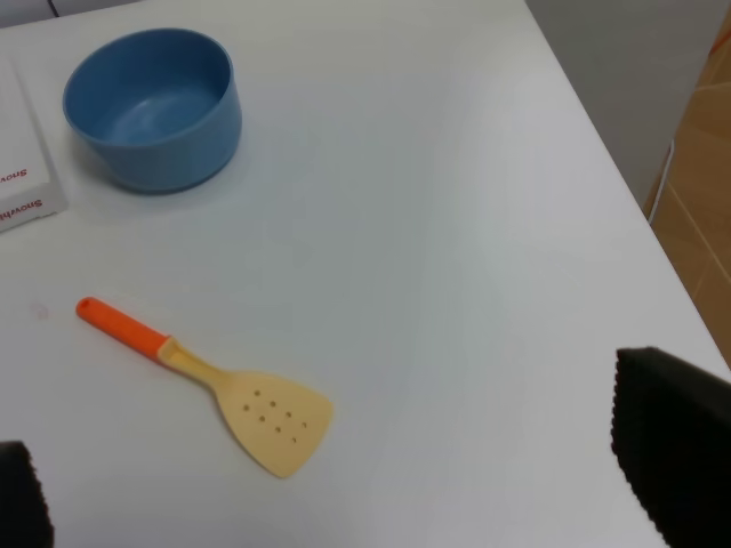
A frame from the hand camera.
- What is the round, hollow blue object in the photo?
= A blue bowl
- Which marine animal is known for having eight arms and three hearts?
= The octopus
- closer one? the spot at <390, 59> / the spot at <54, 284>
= spot at <54, 284>
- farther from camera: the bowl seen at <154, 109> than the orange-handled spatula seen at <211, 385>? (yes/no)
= yes
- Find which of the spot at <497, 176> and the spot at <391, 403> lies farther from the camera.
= spot at <497, 176>
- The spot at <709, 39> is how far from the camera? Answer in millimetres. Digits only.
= 841
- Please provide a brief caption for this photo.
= Spatula and blue bowl on a white tabletop
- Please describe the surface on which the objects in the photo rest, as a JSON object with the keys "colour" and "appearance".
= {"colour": "white", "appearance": "smooth and flat"}
